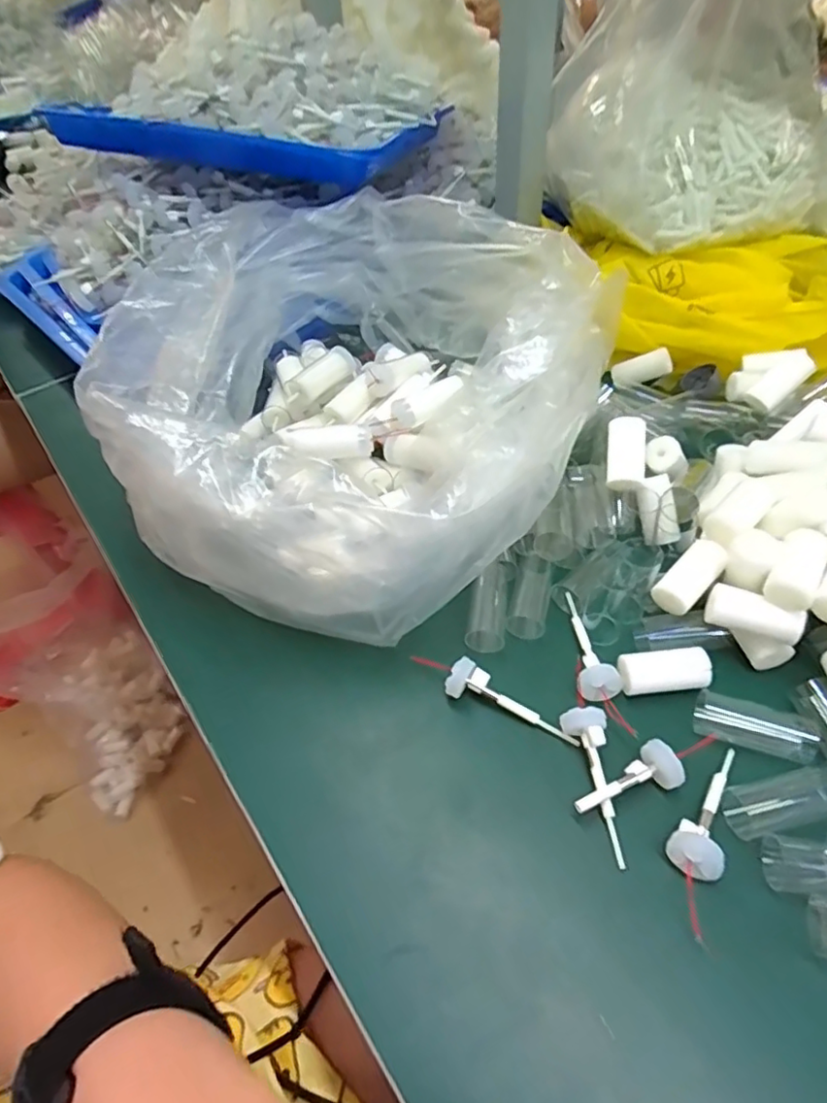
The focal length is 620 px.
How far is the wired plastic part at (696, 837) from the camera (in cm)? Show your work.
Edge pixels: (718, 769), (703, 945)
Physical size ≈ 7.5 cm
Size in the image = √((718 - 703)² + (945 - 769)²) = 177 px
Depth = focal length × physical size / size in the image = 620 × 7.5 / 177 = 26.3 cm
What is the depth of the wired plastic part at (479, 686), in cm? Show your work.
Edge pixels: (411, 657), (579, 746)
Physical size ≈ 9.5 cm
Size in the image = √((579 - 411)² + (746 - 657)²) = 190 px
Depth = focal length × physical size / size in the image = 620 × 9.5 / 190 = 31.0 cm
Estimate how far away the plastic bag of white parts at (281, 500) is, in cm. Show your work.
Edge pixels: (74, 391), (599, 391)
Physical size ≈ 33.8 cm
Size in the image = 599 - 74 = 525 px
Depth = focal length × physical size / size in the image = 620 × 33.8 / 525 = 39.9 cm
